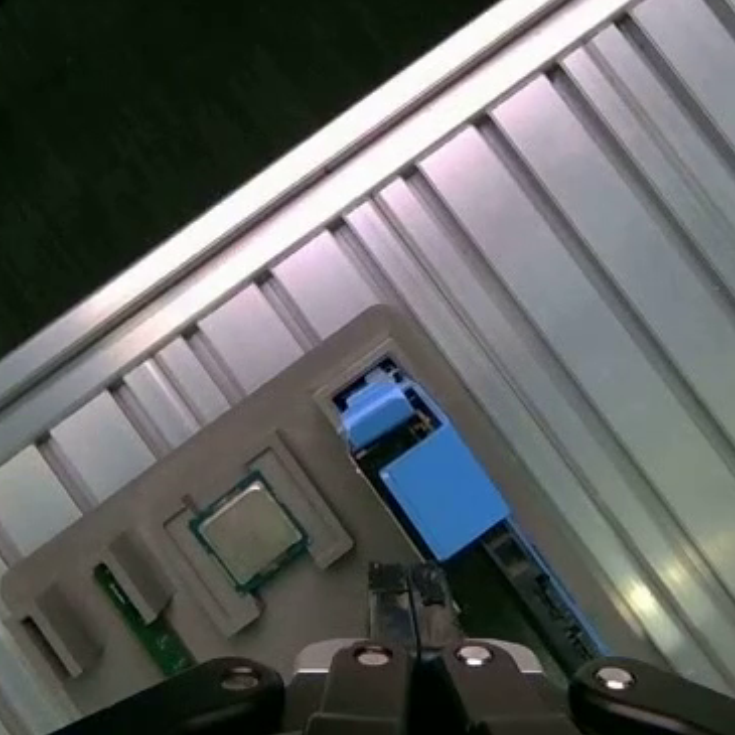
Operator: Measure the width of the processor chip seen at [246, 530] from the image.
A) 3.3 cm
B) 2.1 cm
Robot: A
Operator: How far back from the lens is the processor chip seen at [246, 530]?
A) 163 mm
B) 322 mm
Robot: B
